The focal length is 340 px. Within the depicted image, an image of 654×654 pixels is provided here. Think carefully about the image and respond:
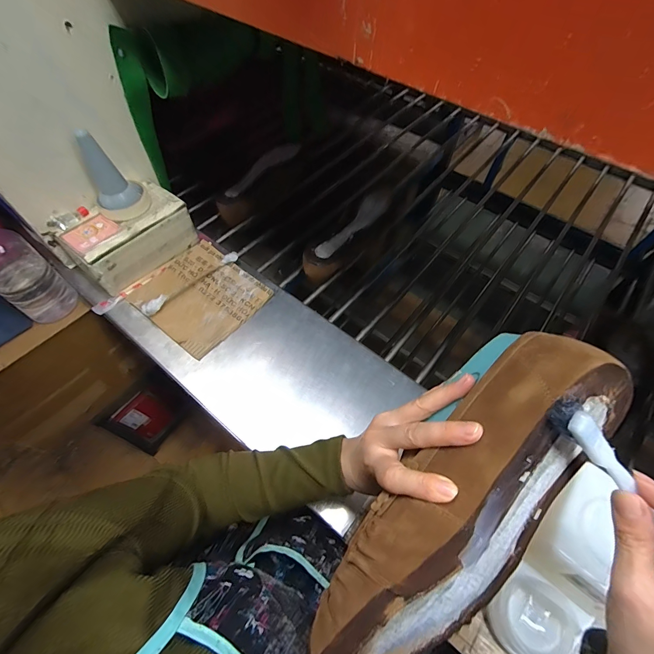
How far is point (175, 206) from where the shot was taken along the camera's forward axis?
62.0cm

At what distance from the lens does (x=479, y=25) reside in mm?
222

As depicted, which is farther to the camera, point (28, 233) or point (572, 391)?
point (28, 233)

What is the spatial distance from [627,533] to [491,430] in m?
0.09

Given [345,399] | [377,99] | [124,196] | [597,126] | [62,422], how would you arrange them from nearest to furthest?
[597,126], [345,399], [124,196], [62,422], [377,99]

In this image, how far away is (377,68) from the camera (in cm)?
28.7

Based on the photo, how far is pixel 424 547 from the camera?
0.21 m

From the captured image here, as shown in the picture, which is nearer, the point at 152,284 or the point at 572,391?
the point at 572,391

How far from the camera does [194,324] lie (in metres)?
0.57

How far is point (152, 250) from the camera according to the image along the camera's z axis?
2.023 feet

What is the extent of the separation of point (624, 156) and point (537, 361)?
0.464 ft

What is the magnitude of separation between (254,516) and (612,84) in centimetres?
46.1

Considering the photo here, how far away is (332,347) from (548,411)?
1.256 feet

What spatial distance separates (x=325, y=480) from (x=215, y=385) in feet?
0.88

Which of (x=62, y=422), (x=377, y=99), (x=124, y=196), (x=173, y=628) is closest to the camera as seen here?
(x=173, y=628)

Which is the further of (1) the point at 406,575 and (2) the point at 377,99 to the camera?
(2) the point at 377,99

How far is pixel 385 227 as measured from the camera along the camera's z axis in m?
1.15

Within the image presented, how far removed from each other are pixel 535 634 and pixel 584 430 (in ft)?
1.05

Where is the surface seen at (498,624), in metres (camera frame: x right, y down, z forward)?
(0.183, 0.317, 0.362)

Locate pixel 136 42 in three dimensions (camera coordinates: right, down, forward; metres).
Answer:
(-0.296, -0.442, 0.528)

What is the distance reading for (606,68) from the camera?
0.645 ft

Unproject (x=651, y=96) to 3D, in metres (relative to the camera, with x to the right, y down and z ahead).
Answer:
(0.183, -0.130, 0.192)

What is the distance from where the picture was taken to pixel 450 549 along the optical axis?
20.9 cm
